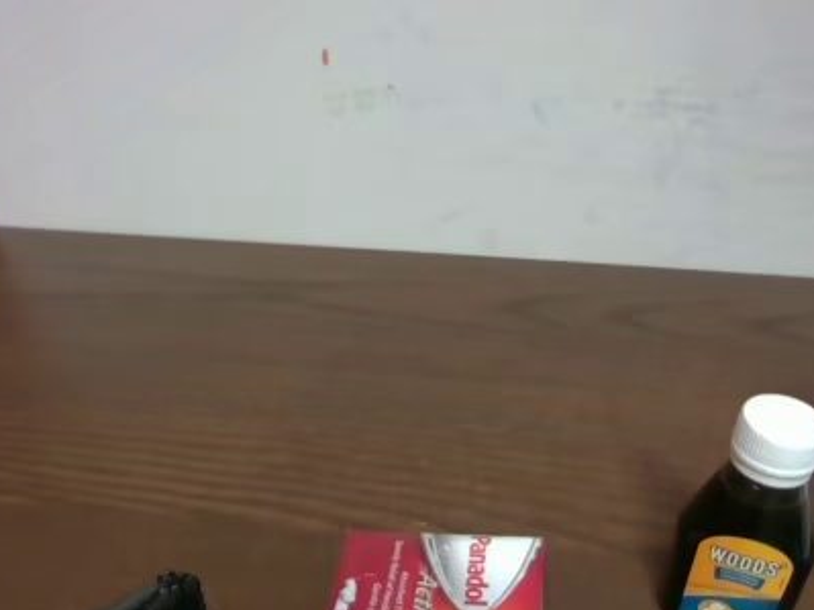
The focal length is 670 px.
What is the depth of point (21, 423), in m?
0.396
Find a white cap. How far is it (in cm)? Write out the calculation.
Location: (780, 431)
Endpoints: (763, 485), (792, 397)
Apparent size = sqrt((792 - 763)**2 + (485 - 397)**2) = 93 px
Real size ~ 3.4 cm
Distance = focal length * real size / apparent size = 670 * 3.4 / 93 = 24.5 cm
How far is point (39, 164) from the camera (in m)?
0.616
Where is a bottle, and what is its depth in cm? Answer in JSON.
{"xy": [743, 549], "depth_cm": 24.9}
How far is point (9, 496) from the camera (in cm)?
34.3
